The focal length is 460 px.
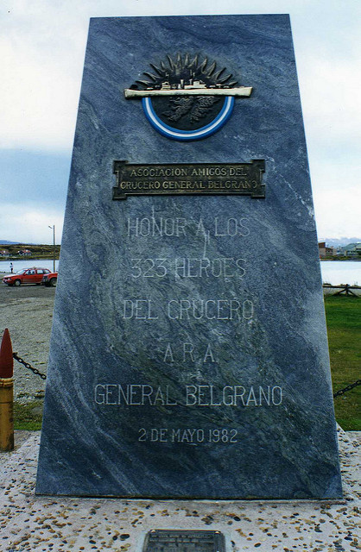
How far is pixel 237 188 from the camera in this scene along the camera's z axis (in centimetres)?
377

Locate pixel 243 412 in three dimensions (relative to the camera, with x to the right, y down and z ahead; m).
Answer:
(0.50, 1.08, 3.61)

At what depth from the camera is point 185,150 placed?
383cm

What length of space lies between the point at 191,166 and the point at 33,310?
559 inches

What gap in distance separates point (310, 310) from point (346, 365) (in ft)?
18.7

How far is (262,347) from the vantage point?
3.66 m

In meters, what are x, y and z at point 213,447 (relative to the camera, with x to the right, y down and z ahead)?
(0.26, 1.35, 3.58)

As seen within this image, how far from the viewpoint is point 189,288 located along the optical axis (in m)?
3.74

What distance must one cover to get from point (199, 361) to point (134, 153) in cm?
182

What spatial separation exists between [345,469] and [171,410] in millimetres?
1626

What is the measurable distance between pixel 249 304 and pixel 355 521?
170 cm

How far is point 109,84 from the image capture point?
3939 millimetres

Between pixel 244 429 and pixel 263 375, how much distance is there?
0.45 meters

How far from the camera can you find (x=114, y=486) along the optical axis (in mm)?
3541

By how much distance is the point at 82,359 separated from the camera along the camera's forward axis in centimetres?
370

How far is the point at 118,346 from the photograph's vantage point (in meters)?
3.71

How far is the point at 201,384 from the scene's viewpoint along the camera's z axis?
3.65 m

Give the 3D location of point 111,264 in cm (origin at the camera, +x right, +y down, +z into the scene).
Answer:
(-57, -10, 377)
